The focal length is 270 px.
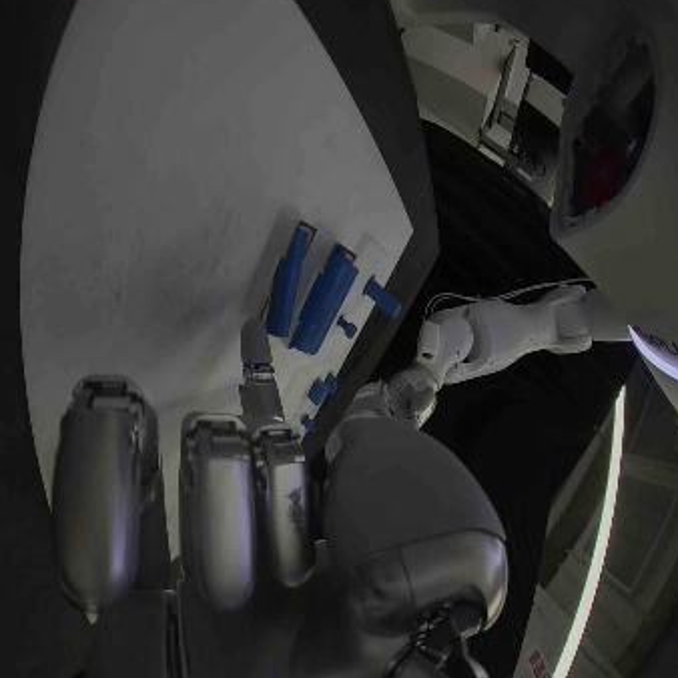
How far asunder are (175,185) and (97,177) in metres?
0.03

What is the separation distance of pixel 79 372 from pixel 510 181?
1.58m

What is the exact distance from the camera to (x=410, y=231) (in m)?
0.38

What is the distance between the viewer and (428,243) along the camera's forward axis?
20.90 inches

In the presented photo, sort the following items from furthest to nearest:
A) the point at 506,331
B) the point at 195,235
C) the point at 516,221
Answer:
the point at 516,221, the point at 506,331, the point at 195,235

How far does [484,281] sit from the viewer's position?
125.8 centimetres

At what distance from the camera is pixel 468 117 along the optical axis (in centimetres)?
113.3

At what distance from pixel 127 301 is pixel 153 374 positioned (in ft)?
0.13

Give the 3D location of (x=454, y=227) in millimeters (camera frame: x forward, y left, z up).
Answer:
(1282, -579, 457)

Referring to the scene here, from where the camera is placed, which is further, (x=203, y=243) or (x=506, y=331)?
(x=506, y=331)

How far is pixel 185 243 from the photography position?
0.10m

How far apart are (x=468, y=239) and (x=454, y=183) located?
238 mm

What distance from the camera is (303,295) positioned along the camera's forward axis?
0.668 feet

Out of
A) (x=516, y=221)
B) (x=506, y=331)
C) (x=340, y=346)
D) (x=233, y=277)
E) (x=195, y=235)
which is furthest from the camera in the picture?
(x=516, y=221)

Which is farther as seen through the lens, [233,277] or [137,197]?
[233,277]

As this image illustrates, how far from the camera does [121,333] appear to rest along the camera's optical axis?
93mm

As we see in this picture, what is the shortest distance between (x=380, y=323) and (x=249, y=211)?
0.41m

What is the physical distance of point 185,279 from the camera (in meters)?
0.11

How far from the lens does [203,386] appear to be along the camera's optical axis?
0.524 feet

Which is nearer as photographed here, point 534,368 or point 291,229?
point 291,229

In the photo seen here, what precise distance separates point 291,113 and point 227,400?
0.516ft

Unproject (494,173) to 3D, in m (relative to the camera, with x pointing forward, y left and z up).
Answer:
(1.162, -0.770, 0.672)

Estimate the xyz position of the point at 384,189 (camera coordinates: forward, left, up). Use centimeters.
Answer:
(24.3, -4.3, 11.3)
